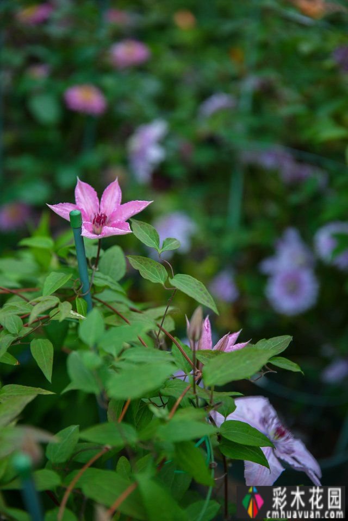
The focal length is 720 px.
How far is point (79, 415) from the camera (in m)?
0.946
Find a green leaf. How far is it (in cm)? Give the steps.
Position in the image: (109, 491)
Opposite edges: (74, 470), (146, 517)
Span in the image = sqrt((146 - 74)^2 + (517 - 470)^2) = 86 px
Physical span ≈ 7.2 cm
Distance from the camera = focal length * physical span / span in the image = 720 * 7.2 / 86 = 60.3 cm
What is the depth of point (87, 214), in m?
0.751
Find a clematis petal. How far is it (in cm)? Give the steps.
Position in the image: (105, 230)
Opposite edges: (82, 232), (130, 229)
Span in the image = sqrt((130 - 82)^2 + (232 - 229)^2) = 48 px
Physical span ≈ 4.8 cm
Distance from the camera = focal length * physical span / span in the image = 720 * 4.8 / 48 = 72.0 cm
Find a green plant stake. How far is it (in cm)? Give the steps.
Position in the image: (81, 255)
Opposite edges: (74, 210), (88, 312)
Span in the image = sqrt((88 - 74)^2 + (312 - 210)^2) = 103 px
Physical span ≈ 10.1 cm
Distance from the camera = focal length * physical span / span in the image = 720 * 10.1 / 103 = 70.6 cm
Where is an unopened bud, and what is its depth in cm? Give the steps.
Position in the image: (195, 325)
Opposite edges: (193, 341), (199, 305)
Span in the image = sqrt((199 - 193)^2 + (341 - 305)^2) = 36 px
Physical span ≈ 3.2 cm
Distance from the camera = focal length * physical span / span in the image = 720 * 3.2 / 36 = 64.0 cm
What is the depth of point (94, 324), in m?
0.610
